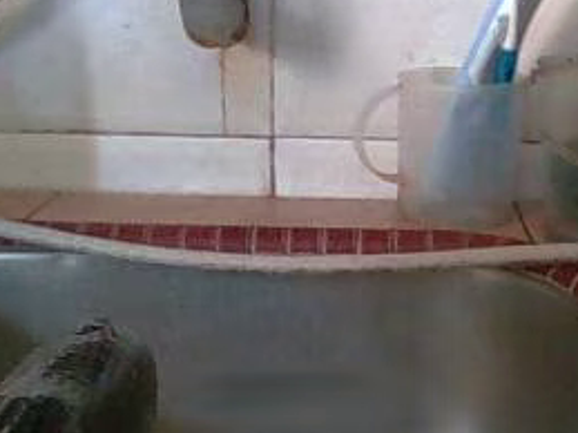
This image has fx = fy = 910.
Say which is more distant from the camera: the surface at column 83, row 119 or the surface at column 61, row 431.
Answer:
The surface at column 83, row 119
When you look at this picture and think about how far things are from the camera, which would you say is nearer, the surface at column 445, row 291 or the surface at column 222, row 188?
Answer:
The surface at column 445, row 291
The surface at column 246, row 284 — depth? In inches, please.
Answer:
Approximately 19.0 in
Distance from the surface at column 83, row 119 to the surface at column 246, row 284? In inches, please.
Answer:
Approximately 6.3 in
